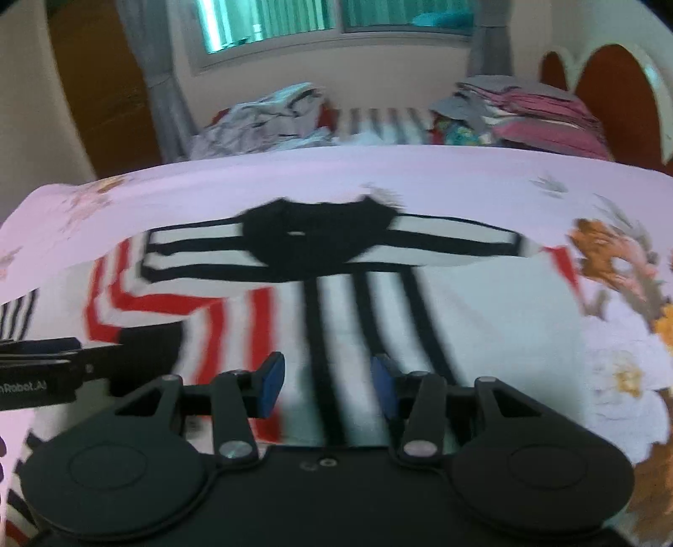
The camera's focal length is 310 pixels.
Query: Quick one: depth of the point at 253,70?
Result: 140.1 cm
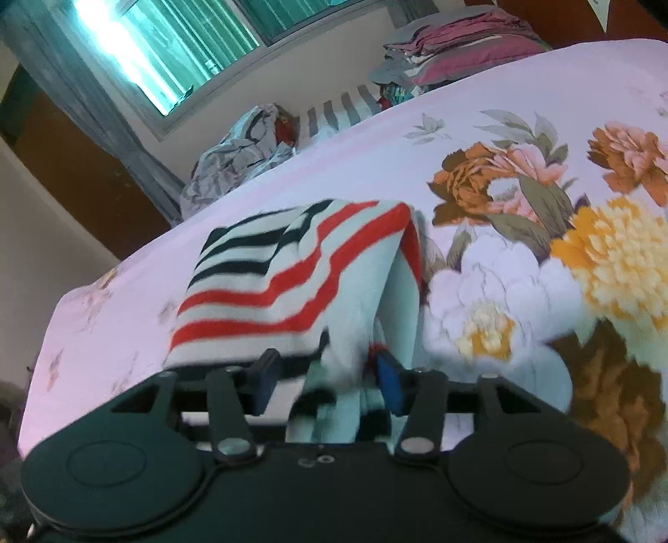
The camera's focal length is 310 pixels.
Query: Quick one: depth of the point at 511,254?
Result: 18.4 cm
